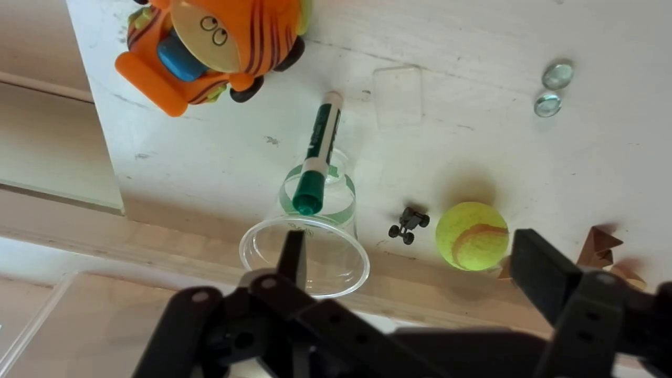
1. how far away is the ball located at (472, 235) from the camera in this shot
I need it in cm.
32.4 cm.
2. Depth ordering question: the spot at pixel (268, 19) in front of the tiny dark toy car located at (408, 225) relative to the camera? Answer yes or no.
Yes.
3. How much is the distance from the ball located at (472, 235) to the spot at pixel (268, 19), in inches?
9.0 in.
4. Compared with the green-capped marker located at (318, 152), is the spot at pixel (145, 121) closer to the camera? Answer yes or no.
No.
